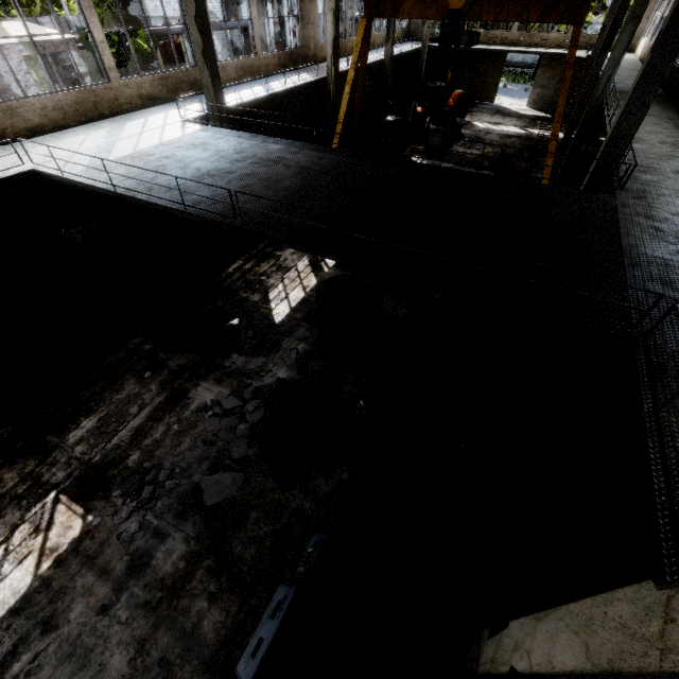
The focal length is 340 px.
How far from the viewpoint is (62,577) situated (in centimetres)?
595

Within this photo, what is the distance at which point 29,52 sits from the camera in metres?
24.9

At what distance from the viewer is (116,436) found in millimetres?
7836

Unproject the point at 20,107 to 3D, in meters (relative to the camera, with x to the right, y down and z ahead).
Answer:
(-9.21, -6.69, 9.80)

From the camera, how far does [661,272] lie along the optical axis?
18.0 feet

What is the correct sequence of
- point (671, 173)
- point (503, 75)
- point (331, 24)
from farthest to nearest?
point (503, 75)
point (331, 24)
point (671, 173)

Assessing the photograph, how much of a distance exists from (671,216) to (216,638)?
447 inches

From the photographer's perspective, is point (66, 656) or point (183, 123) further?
point (183, 123)

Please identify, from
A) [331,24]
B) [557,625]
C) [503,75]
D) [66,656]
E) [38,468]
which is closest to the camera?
[557,625]

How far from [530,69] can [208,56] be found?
52919 millimetres

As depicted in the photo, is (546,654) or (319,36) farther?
(319,36)

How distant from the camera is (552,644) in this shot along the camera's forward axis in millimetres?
2822

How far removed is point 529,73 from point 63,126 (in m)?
55.2

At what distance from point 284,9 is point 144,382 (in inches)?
2337

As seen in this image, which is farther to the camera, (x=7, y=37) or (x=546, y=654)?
(x=7, y=37)

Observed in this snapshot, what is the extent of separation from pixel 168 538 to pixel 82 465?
2.74 metres

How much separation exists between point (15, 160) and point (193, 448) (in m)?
8.94

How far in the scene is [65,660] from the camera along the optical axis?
5.21 metres

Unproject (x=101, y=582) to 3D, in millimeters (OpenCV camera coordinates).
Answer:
(-4138, 4230, 5898)

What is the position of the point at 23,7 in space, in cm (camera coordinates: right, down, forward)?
(-6339, -6659, 6819)

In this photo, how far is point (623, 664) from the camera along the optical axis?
2.04 metres

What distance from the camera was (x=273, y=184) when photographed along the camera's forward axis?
7.92 m

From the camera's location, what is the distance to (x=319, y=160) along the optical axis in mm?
9023
